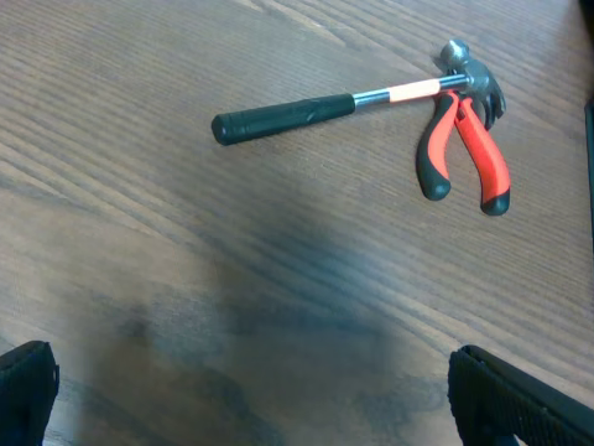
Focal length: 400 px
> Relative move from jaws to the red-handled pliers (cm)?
right by 12.6 cm / up by 2.5 cm / forward by 18.5 cm
